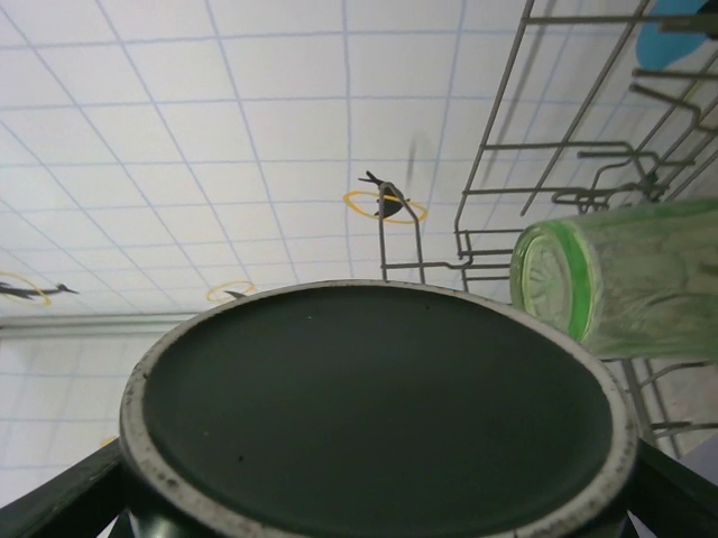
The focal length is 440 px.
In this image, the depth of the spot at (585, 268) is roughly 17.2 centimetres.
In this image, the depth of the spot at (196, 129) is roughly 40.4 centimetres.
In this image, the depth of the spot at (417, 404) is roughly 7.3 centimetres.
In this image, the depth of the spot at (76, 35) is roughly 31.7 centimetres.
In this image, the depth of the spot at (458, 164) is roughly 45.5 centimetres.
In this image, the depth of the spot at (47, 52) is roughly 33.0 centimetres.
